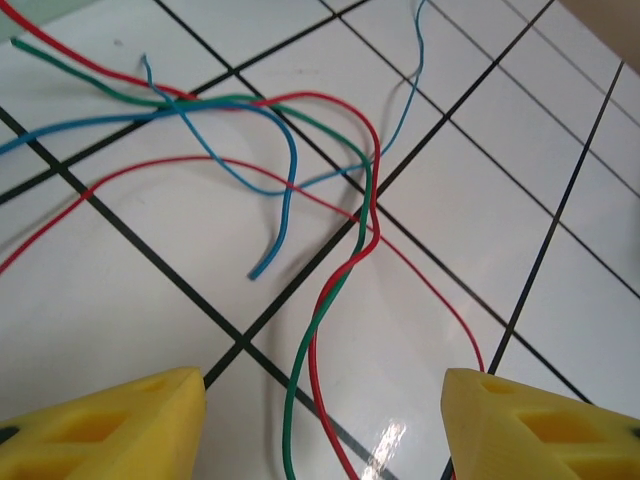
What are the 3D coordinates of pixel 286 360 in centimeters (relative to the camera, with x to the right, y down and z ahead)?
(-1.3, 4.7, 15.8)

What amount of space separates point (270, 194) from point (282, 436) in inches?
4.03

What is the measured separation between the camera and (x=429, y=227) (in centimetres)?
21.6

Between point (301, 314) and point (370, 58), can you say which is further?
point (370, 58)

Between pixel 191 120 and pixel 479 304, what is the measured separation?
17.1 centimetres

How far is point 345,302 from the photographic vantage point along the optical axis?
0.178m

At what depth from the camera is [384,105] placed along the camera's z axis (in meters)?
0.243

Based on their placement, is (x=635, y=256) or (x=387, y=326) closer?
(x=387, y=326)

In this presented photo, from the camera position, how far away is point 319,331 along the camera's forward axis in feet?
0.551

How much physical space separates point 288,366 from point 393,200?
0.105 metres

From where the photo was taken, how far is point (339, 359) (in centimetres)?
16.6

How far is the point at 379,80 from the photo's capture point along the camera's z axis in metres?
0.251

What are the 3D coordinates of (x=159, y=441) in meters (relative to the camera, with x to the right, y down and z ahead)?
(-0.029, 0.036, 0.071)

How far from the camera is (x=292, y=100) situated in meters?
0.216

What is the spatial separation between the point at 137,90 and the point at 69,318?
0.352ft

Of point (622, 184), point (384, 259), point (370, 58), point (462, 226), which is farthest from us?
point (622, 184)

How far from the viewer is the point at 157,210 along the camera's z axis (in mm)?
163
